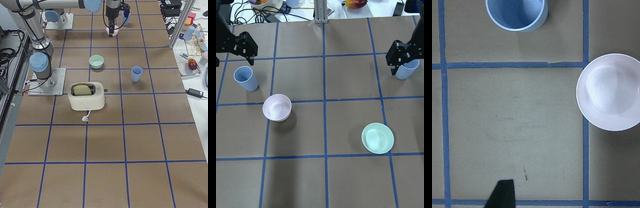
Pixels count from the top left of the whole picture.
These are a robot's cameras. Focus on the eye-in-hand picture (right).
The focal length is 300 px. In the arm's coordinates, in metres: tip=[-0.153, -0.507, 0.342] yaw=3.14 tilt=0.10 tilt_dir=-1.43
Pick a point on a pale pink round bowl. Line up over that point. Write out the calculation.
Pale pink round bowl: at (614, 91)
Spot straight below the gripper: (593, 107)
Offset right in the image ≈ 0.036 m
Offset up in the image ≈ 0.025 m
Image right, in the arm's axes = (cos(yaw), sin(yaw)) = (cos(3.14), sin(3.14)) = (-1.000, 0.002)
Image up, in the arm's axes = (-sin(yaw), cos(yaw)) = (-0.002, -1.000)
Move = offset right · image right + offset up · image up = 0.036 · (-1.000, 0.002) + 0.025 · (-0.002, -1.000) = (-0.036, -0.025) m
Target = tip + move = (-0.153, -0.507) + (-0.036, -0.025) = (-0.189, -0.532) m
Distance to move = √((-0.036)² + (-0.025)²) = 0.044 m
Lined up before moving (within 0.02 m)? 0.044 ≥ 0.02, so no
